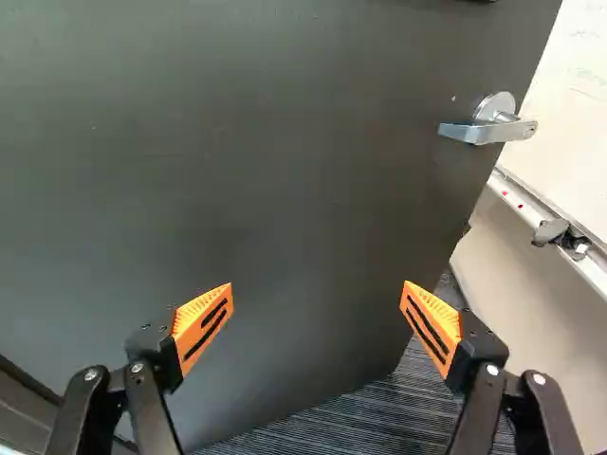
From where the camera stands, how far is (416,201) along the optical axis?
1.402 feet

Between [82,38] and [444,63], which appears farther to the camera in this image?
[444,63]

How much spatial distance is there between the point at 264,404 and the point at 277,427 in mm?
193

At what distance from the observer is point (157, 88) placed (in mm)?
223

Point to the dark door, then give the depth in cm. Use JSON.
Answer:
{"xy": [285, 180], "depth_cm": 32.2}

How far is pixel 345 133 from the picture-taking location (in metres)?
0.311

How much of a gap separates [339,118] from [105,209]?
311mm

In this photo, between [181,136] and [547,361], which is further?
[547,361]

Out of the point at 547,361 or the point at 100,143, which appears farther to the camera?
the point at 547,361

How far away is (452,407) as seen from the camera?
0.886 metres

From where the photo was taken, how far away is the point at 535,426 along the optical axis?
86mm

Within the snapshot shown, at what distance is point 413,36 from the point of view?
0.269 metres

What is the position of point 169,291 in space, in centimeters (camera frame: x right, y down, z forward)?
(-23.2, 8.6, 36.5)

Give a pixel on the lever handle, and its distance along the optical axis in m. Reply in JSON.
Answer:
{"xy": [479, 130], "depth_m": 0.312}

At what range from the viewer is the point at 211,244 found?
0.341 metres

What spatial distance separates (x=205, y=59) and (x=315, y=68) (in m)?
0.116

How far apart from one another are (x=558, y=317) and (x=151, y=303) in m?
1.245

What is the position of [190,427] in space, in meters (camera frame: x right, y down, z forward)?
(-0.367, 0.569, 0.665)

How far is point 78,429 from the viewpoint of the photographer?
0.078 meters
